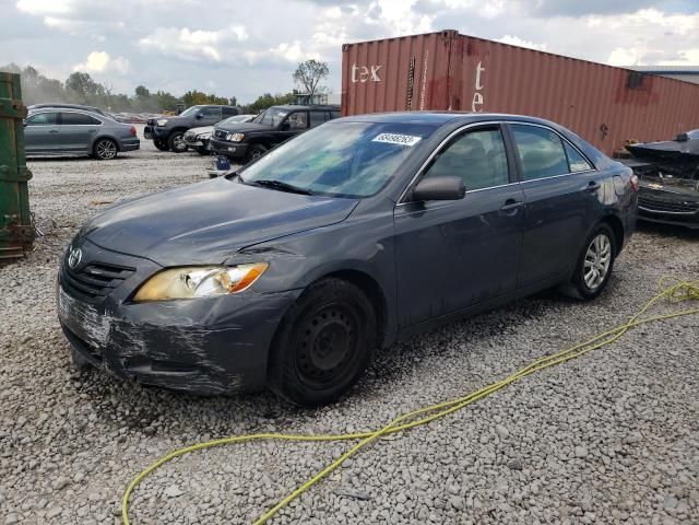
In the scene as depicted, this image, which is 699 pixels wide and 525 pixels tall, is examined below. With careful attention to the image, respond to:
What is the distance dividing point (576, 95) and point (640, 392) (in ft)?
29.9

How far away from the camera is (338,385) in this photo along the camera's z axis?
3193 millimetres

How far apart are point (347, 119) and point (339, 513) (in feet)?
9.24

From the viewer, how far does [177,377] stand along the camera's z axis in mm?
2795

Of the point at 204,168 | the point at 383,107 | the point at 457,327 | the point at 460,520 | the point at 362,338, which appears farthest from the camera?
the point at 204,168

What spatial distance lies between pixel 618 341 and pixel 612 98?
32.2 feet

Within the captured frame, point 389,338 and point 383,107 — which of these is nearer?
point 389,338

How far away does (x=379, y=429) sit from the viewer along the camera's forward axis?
3.00 metres

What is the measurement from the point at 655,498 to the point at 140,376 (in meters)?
2.38

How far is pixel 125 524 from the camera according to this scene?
230cm

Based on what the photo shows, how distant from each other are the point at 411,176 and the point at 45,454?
2.36m

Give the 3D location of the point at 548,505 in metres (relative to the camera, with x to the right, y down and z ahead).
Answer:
(0.84, 1.02, 2.49)

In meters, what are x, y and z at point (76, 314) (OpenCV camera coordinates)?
(-1.38, 0.26, 2.99)

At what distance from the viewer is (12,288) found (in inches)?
196

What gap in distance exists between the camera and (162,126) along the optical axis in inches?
770

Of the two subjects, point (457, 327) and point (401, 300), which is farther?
point (457, 327)

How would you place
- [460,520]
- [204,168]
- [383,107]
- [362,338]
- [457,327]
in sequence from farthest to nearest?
[204,168] > [383,107] > [457,327] > [362,338] > [460,520]

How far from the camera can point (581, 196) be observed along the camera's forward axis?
462 cm

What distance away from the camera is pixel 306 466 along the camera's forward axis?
270 centimetres

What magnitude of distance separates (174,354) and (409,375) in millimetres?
1488

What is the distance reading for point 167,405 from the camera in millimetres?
3184

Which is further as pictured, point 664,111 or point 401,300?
point 664,111

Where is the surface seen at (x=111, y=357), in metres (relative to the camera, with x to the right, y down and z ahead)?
(-1.14, 0.45, 2.85)
